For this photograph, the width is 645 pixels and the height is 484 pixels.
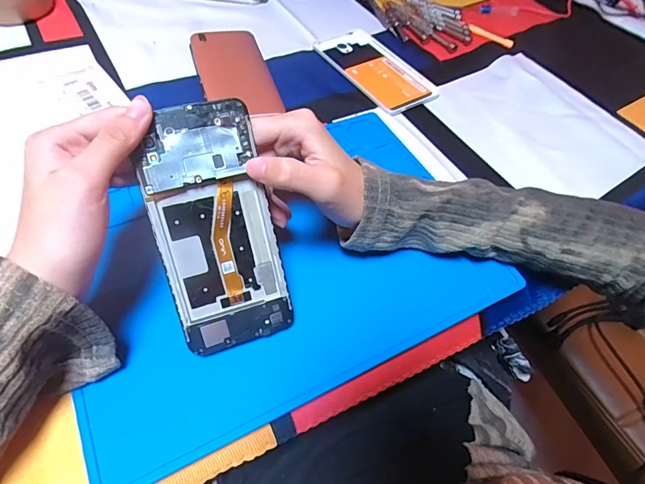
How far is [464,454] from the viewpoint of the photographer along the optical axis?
306 mm

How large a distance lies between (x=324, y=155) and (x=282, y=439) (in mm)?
185

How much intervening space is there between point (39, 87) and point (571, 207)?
1.602ft

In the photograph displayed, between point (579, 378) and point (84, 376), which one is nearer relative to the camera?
point (84, 376)

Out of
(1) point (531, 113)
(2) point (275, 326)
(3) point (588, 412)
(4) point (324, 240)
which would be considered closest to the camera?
(2) point (275, 326)

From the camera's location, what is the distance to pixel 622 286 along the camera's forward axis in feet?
1.040

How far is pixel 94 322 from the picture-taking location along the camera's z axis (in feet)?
0.727

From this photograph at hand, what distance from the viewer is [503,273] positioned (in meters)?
0.326

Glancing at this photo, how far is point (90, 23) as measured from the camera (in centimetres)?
48.4

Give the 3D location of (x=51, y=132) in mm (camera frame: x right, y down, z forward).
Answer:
(-139, -56, 207)

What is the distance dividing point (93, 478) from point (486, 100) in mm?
485

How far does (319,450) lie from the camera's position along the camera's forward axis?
30.4 cm

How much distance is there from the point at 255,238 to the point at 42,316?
4.75 inches

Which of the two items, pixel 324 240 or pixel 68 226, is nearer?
pixel 68 226

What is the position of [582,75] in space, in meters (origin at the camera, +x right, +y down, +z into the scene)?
(0.339, -0.217, 0.538)

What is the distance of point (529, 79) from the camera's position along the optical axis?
19.18 inches

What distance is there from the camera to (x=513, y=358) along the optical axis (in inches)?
18.16

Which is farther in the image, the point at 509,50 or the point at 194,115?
the point at 509,50

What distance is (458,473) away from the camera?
0.924ft

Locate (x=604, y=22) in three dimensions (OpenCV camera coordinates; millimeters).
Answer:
(408, -318, 597)

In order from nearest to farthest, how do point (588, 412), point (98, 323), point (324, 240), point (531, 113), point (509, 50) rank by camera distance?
point (98, 323), point (324, 240), point (531, 113), point (509, 50), point (588, 412)

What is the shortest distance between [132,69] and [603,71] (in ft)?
1.982

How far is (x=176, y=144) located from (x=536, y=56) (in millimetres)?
499
